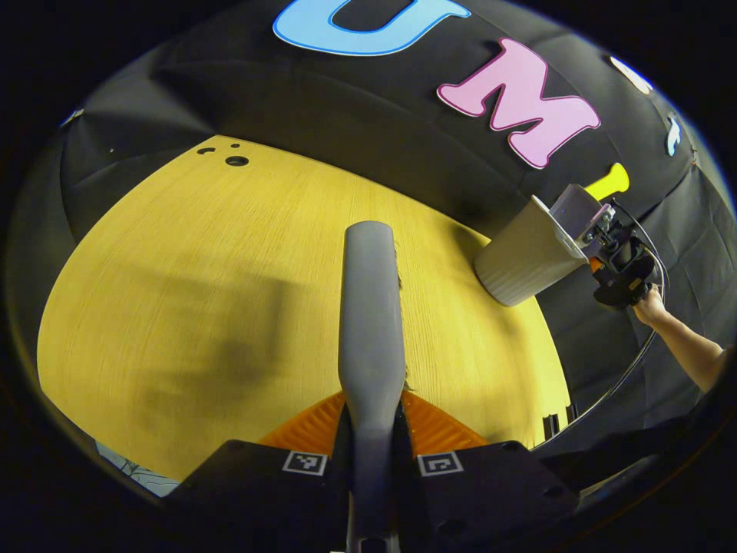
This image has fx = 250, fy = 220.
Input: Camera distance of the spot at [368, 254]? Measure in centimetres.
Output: 14.0 centimetres
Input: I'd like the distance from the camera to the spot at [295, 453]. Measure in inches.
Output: 2.5 inches
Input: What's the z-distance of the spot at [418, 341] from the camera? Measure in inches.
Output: 13.3 inches
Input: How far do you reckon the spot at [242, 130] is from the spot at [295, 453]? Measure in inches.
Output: 26.7 inches
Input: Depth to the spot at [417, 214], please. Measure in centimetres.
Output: 60.8 centimetres
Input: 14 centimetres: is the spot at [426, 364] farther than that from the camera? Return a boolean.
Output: true
